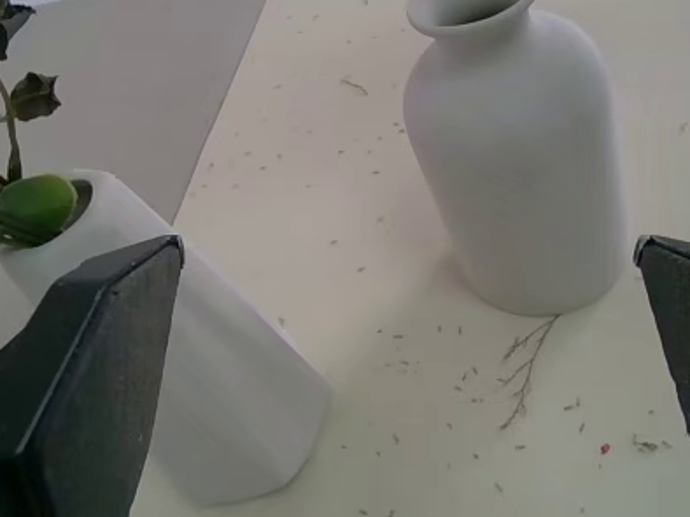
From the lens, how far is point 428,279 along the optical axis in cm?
34.2

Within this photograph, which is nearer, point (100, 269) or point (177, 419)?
point (100, 269)

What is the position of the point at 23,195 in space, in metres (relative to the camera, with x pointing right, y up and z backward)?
(-0.095, 0.019, -0.203)

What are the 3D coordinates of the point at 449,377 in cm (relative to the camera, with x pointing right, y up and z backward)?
(4.5, -5.1, -30.4)

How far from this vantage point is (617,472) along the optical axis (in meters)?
0.25

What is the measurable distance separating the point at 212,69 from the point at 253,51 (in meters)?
0.04

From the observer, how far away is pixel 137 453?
86 millimetres

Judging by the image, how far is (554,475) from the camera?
0.26 meters

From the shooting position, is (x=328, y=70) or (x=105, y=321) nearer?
(x=105, y=321)

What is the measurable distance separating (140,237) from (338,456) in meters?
0.13

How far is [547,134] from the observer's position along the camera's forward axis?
23.6 centimetres

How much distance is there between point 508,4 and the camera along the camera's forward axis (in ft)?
0.79

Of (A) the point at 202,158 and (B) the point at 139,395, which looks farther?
(A) the point at 202,158

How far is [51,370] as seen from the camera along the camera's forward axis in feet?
0.22

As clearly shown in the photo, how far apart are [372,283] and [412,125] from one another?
117 mm

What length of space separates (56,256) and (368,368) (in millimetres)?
158

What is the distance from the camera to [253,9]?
630mm

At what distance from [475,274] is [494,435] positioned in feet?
0.22

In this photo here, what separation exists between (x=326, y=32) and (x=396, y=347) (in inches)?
12.48

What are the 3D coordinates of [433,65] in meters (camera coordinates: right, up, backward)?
(0.031, 0.068, -0.240)

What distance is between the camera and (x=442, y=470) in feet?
0.92

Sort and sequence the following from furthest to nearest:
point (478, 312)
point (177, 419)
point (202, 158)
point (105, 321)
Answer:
point (202, 158)
point (478, 312)
point (177, 419)
point (105, 321)

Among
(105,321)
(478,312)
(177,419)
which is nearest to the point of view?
(105,321)
